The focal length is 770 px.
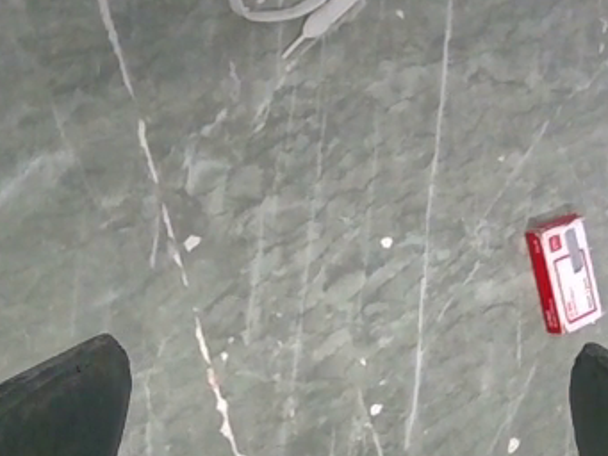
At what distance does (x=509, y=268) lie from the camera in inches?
18.68

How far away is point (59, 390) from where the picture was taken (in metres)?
0.119

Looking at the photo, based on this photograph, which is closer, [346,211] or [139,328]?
[139,328]

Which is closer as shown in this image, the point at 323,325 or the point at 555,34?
the point at 323,325

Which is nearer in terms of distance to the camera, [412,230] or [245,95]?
[245,95]

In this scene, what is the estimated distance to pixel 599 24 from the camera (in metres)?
0.510

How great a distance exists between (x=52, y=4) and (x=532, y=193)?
0.973 feet

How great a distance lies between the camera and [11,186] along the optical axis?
14.05 inches

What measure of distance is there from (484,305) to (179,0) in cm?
24.7

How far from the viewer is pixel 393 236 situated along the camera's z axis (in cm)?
44.0

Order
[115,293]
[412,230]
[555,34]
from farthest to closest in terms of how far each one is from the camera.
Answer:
1. [555,34]
2. [412,230]
3. [115,293]

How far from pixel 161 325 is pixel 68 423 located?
0.866 feet

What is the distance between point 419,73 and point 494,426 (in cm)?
22.1

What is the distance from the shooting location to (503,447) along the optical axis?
473 mm

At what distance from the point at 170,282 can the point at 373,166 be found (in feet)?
0.429

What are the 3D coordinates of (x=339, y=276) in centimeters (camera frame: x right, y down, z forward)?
(2.1, 2.7, 42.5)

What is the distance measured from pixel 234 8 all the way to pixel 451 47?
137 mm

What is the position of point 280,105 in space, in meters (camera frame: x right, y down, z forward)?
(-0.011, -0.064, 0.411)

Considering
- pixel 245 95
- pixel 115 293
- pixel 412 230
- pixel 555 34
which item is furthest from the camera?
pixel 555 34

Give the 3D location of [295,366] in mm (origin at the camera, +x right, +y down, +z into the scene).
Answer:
(-4, 74, 413)

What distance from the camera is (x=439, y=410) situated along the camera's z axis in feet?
1.484

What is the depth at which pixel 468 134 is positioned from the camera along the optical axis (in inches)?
18.18

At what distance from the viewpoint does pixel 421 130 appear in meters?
0.449
